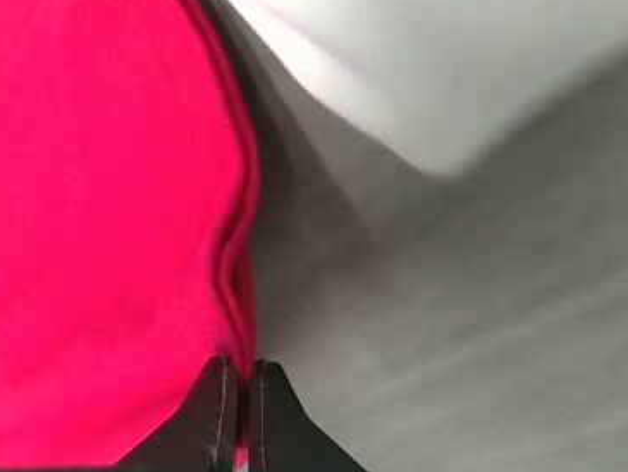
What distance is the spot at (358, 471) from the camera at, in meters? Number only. 0.084
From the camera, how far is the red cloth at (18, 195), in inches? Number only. 7.8
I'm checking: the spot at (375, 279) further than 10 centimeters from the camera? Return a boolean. true
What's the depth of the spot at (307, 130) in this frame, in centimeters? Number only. 16.5
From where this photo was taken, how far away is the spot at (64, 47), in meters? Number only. 0.180
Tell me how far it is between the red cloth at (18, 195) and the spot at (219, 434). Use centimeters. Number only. 13.3
